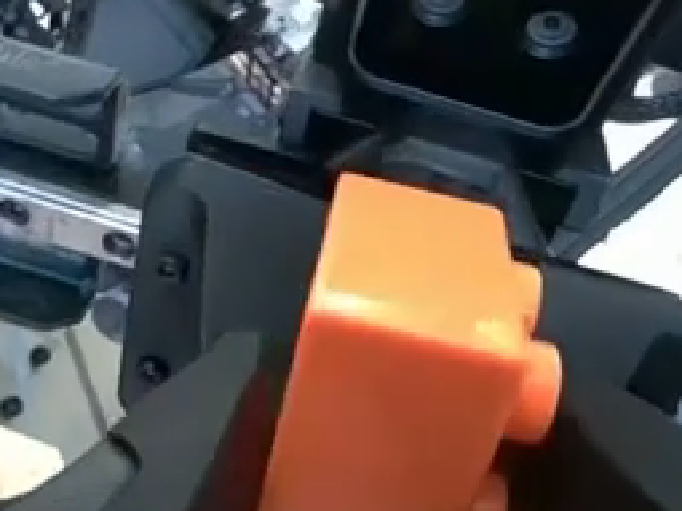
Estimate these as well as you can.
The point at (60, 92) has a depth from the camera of 0.148m.
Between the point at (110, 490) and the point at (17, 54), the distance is 0.111m.
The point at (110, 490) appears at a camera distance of 0.065m.
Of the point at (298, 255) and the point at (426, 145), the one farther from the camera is the point at (426, 145).
